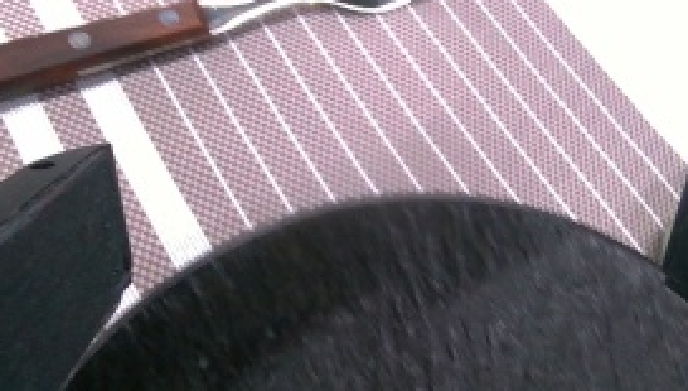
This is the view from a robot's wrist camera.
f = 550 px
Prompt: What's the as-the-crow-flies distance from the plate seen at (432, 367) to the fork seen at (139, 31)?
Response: 126 millimeters

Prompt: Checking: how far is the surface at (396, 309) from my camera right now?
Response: 136 millimeters

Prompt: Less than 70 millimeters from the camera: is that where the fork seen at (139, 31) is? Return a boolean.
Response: false

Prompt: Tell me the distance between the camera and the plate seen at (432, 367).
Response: 137 millimeters

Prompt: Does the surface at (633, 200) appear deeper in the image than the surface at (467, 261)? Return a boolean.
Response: true

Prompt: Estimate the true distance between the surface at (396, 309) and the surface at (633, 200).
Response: 96 millimeters

